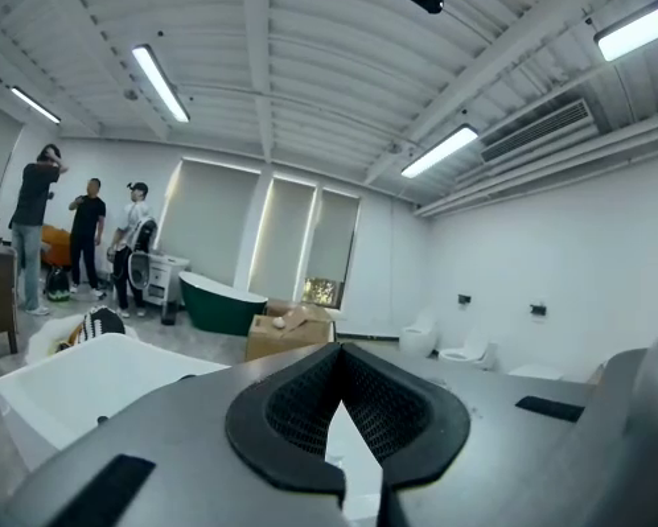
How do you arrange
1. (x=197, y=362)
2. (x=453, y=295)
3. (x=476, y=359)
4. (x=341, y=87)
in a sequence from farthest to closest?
(x=453, y=295) > (x=476, y=359) > (x=341, y=87) > (x=197, y=362)

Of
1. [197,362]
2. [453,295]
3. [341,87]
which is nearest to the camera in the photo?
[197,362]

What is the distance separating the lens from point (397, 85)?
1.368 meters

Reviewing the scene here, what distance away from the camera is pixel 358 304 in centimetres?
347.2

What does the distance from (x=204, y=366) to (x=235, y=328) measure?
1.749 m

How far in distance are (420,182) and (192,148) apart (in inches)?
163.86

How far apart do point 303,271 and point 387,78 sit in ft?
9.316

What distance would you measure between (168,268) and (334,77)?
3068 mm

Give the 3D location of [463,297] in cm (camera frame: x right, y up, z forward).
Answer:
(195.9, -53.6, 259.0)

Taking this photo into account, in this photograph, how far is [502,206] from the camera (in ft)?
7.228

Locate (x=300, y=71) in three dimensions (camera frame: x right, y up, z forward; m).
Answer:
(-0.285, 1.809, 1.396)

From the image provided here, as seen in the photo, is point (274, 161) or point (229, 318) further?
point (274, 161)

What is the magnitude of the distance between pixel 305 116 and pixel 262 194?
1495 mm

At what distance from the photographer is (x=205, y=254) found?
296.8cm

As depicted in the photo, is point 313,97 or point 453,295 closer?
point 313,97

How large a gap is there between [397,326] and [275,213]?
3017mm

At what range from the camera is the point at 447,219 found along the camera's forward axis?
10.913 feet

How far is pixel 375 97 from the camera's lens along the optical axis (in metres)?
1.571

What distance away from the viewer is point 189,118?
180.3cm

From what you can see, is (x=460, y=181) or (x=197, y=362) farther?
(x=460, y=181)

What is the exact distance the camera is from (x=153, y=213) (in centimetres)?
273.0

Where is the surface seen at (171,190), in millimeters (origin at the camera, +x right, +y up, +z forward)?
(-2756, 1208, 2804)

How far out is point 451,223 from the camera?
10.531 ft
